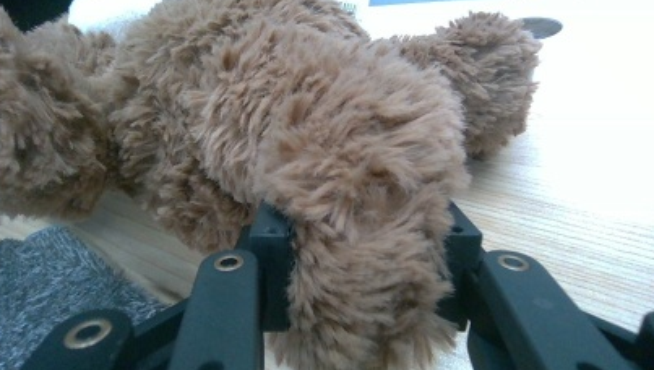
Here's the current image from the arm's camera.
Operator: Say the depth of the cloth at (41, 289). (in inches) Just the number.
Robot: 7.5
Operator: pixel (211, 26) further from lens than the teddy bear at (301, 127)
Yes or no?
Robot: yes
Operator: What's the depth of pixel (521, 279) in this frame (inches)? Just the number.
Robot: 2.6
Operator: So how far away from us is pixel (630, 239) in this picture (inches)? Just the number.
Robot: 5.8
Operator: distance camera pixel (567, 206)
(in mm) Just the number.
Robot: 166
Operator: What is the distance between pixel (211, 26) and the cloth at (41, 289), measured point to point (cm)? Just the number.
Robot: 18.2
